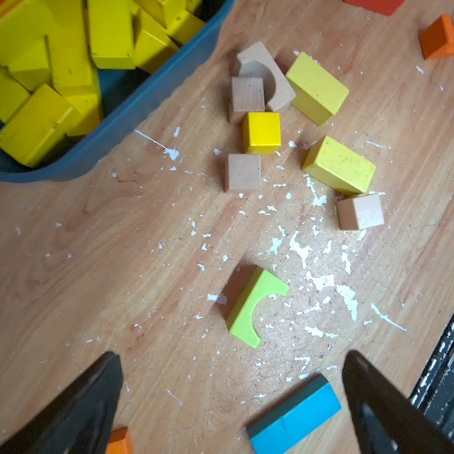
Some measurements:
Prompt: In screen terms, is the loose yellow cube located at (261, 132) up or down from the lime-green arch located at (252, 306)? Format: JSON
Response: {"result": "up"}

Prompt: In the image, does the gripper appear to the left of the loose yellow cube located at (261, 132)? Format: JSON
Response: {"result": true}

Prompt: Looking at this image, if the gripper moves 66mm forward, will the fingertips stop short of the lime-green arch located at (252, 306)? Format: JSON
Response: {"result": true}

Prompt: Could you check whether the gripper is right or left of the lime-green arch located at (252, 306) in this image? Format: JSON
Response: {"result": "left"}

